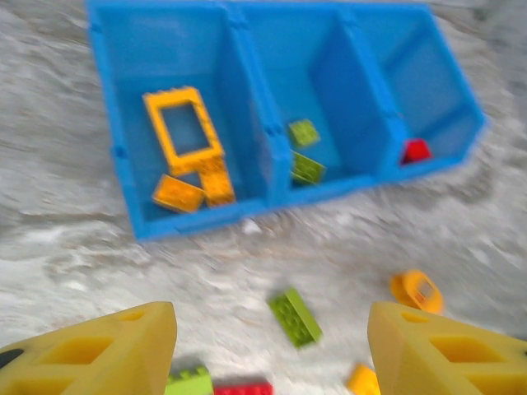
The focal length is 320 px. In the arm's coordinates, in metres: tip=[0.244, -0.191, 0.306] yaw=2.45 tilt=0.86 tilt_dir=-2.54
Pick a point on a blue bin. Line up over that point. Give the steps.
Blue bin: at (370, 72)
Going straight down, the gripper lands at: (193, 322)
Gap right in the image ~ 0.179 m
Gap up in the image ~ 0.286 m
Image right, in the arm's axes = (cos(yaw), sin(yaw)) = (cos(2.45), sin(2.45)) = (-0.770, 0.638)
Image up, in the arm's axes = (-sin(yaw), cos(yaw)) = (-0.638, -0.770)
Move = gap right * image right + gap up * image up = 0.179 * (-0.770, 0.638) + 0.286 * (-0.638, -0.770) = (-0.320, -0.106) m
Target = tip + move = (0.244, -0.191) + (-0.320, -0.106) = (-0.076, -0.297) m
Length of the move = sqrt((-0.320)**2 + (-0.106)**2) = 0.337 m
Lined up before the move (within 0.02 m)? 0.337 >= 0.02, so no
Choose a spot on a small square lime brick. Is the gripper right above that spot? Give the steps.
Small square lime brick: at (305, 135)
Going straight down, the gripper lands at: (193, 322)
Gap right in the image ~ 0.128 m
Gap up in the image ~ 0.241 m
Image right, in the arm's axes = (cos(yaw), sin(yaw)) = (cos(2.45), sin(2.45)) = (-0.770, 0.638)
Image up, in the arm's axes = (-sin(yaw), cos(yaw)) = (-0.638, -0.770)
Move = gap right * image right + gap up * image up = 0.128 * (-0.770, 0.638) + 0.241 * (-0.638, -0.770) = (-0.252, -0.104) m
Target = tip + move = (0.244, -0.191) + (-0.252, -0.104) = (-0.008, -0.295) m
Length of the move = sqrt((-0.252)**2 + (-0.104)**2) = 0.273 m
Lined up (within 0.02 m)? 0.273 >= 0.02, so no
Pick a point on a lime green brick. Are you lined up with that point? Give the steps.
Lime green brick: at (297, 321)
Going straight down, the gripper lands at: (193, 322)
Gap right in the image ~ 0.111 m
Gap up in the image ~ 0.001 m
Image right, in the arm's axes = (cos(yaw), sin(yaw)) = (cos(2.45), sin(2.45)) = (-0.770, 0.638)
Image up, in the arm's axes = (-sin(yaw), cos(yaw)) = (-0.638, -0.770)
Move = gap right * image right + gap up * image up = 0.111 * (-0.770, 0.638) + 0.001 * (-0.638, -0.770) = (-0.086, 0.070) m
Target = tip + move = (0.244, -0.191) + (-0.086, 0.070) = (0.158, -0.121) m
Length of the move = sqrt((-0.086)**2 + 0.070**2) = 0.111 m
Lined up (within 0.02 m)? 0.111 >= 0.02, so no
